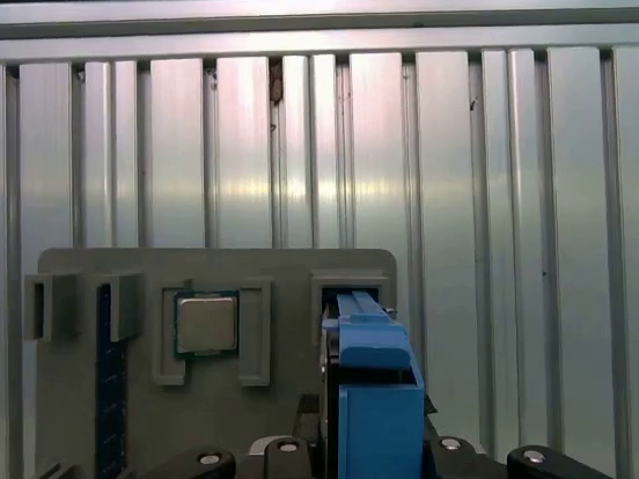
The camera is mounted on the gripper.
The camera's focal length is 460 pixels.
Compute the depth of the thin memory stick at pixel (109, 395) in camera coordinates. Measure in centimetres. A rough figure will do. Just the number. 25
Report the depth value at the point at (565, 270). Measure in centimetres. A rough figure will do. Just the number. 27
If you measured straight from the thin memory stick at pixel (109, 395) to the point at (565, 270) with a ruler, what would you get? Measure in centimetres. A rough figure will do. Just the number. 27
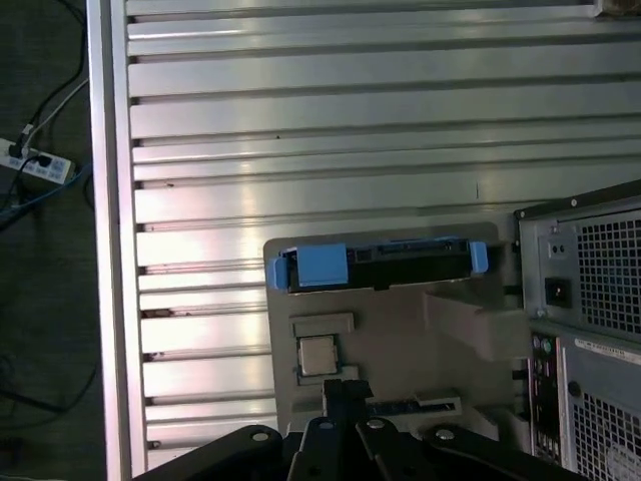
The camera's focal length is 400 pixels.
Compute the depth of the point at (610, 132) in camera coordinates. Measure in centimetres. A rough figure will do. Just the number. 38
Report the depth value at the holder at pixel (401, 321). Measure in centimetres. A rough figure will do. Just the number. 36
If you measured straight from the disk at pixel (381, 263) to the holder at pixel (401, 321) with a ruler, what would you get? Measure in centimetres. A rough figure will do. Just the number. 16
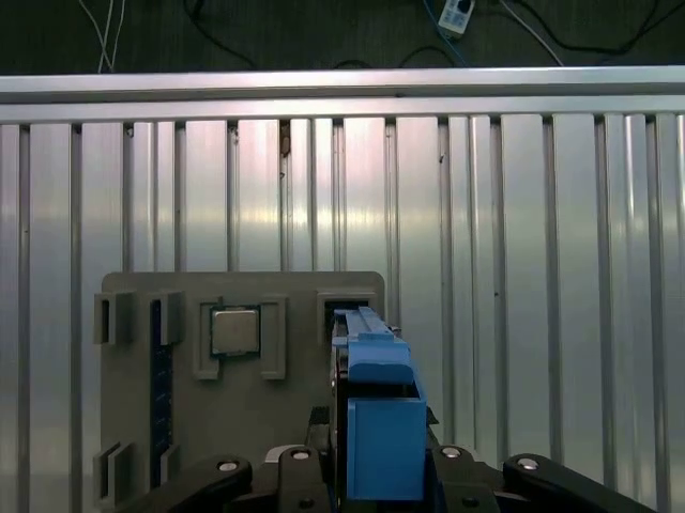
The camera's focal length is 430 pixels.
Compute the depth of the square chip at pixel (237, 332) in camera coordinates. Measure in centimetres. A rough figure will do. Just the number. 30
Report the depth value at the stand at pixel (140, 429). Measure in centimetres. A rough figure will do. Just the number. 30
If you measured straight from the square chip at pixel (237, 332) to the point at (130, 52) with a ruler, what would you get? Measure in centimetres. A rough figure will do. Just the number. 122
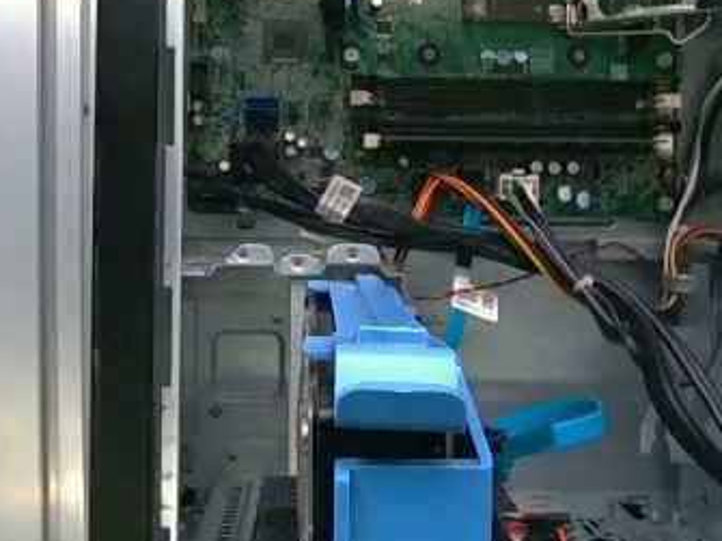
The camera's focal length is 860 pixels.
Compute the depth of the cage floor at pixel (253, 369) in camera coordinates. Measure in centimetres. A rough figure will do. Just the number. 44
Report the depth value at the point at (656, 380). Measure in centimetres. A rough figure will do. Just the number. 34
If you measured straight from the cage floor at pixel (253, 369) to the point at (37, 294) with a ruler, what would you get? Measure in centimetres. A rough figure will do. Just the number. 12
